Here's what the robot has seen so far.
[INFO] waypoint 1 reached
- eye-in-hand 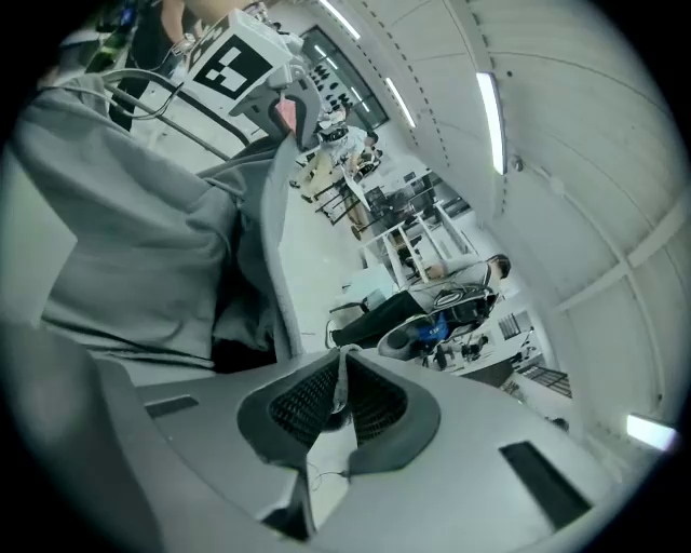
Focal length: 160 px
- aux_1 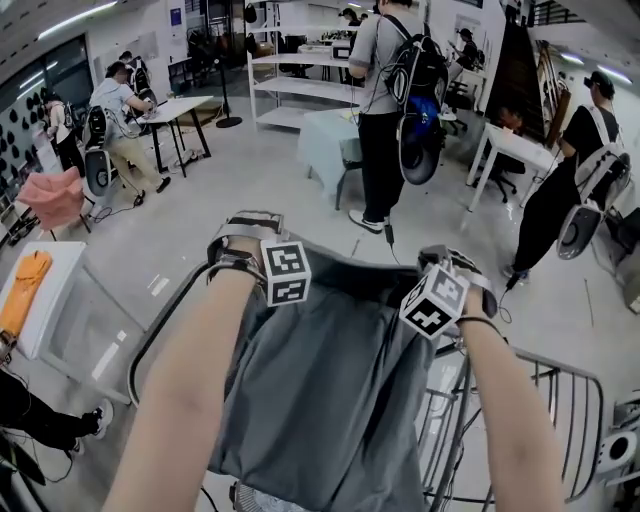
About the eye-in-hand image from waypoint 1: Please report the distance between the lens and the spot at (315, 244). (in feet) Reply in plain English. The spot at (315, 244) is at a depth of 7.2 feet.
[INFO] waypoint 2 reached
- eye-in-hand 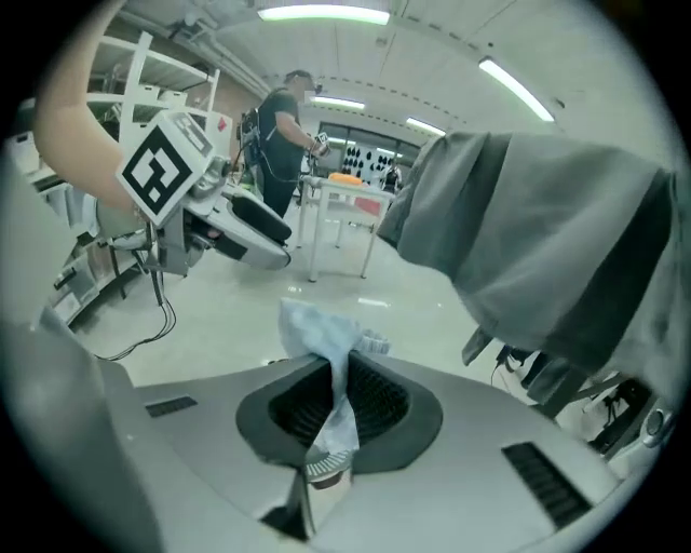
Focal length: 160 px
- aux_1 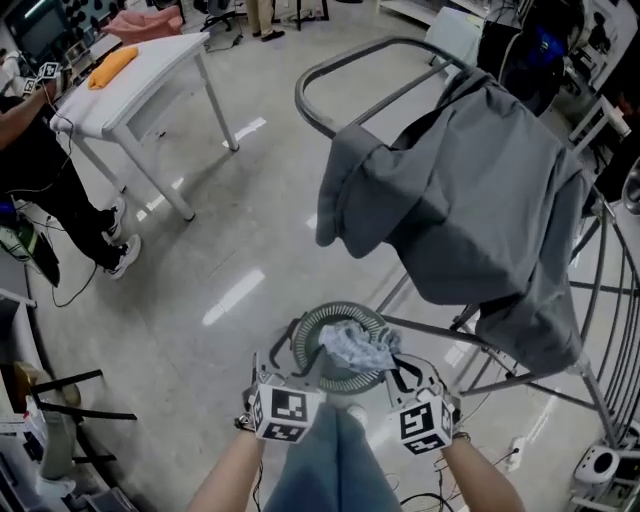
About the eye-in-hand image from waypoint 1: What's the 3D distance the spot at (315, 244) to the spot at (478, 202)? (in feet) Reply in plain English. The distance separating the spot at (315, 244) and the spot at (478, 202) is roughly 11.4 feet.
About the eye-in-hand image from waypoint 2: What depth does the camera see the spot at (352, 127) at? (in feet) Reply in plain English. From where the picture was taken, the spot at (352, 127) is about 13.0 feet away.
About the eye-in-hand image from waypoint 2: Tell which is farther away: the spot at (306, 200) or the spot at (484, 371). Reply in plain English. Of the spot at (306, 200) and the spot at (484, 371), the camera is farther from the spot at (306, 200).
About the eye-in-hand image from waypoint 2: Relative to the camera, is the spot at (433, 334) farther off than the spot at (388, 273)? No.
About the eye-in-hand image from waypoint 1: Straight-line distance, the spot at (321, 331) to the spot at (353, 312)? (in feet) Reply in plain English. The distance separating the spot at (321, 331) and the spot at (353, 312) is roughly 2.5 feet.
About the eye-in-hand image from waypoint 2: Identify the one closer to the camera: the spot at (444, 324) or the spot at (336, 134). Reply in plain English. In the depth comparison of the spot at (444, 324) and the spot at (336, 134), the closer one is the spot at (444, 324).
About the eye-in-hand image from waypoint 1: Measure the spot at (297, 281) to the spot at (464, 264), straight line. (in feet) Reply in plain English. The distance from the spot at (297, 281) to the spot at (464, 264) is 4.8 feet.
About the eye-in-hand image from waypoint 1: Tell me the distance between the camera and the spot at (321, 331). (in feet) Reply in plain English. The camera's distance to the spot at (321, 331) comes out to 5.1 feet.
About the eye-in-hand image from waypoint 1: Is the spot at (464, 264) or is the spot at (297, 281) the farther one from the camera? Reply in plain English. Given the spot at (464, 264) and the spot at (297, 281), the farther one from the lens is the spot at (297, 281).
